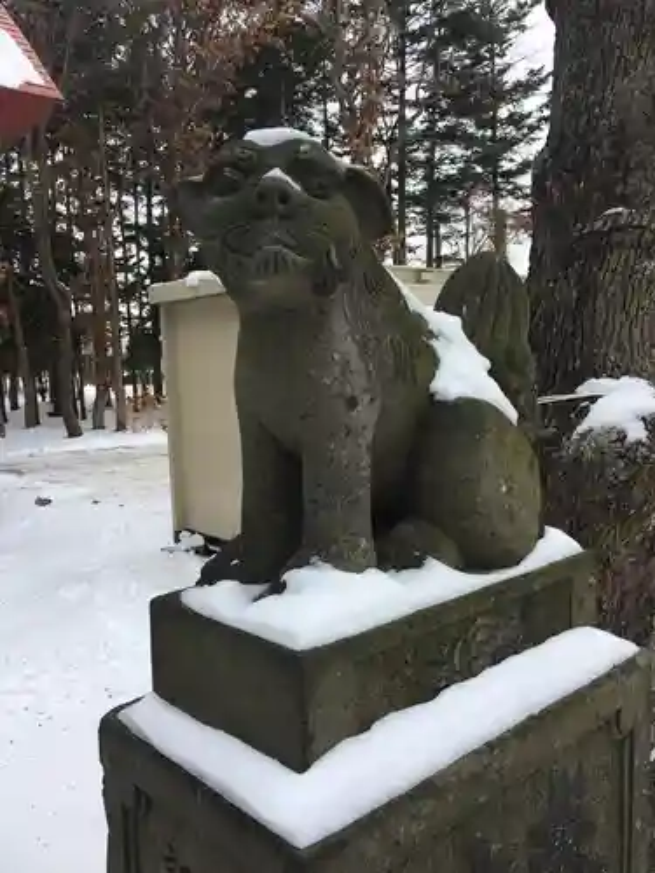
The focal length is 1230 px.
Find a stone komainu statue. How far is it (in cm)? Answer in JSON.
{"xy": [343, 383], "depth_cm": 203.5}
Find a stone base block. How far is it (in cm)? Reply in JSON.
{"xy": [353, 666], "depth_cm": 198.4}
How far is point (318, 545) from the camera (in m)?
2.054
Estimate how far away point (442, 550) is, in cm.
219.4
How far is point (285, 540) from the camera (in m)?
2.208
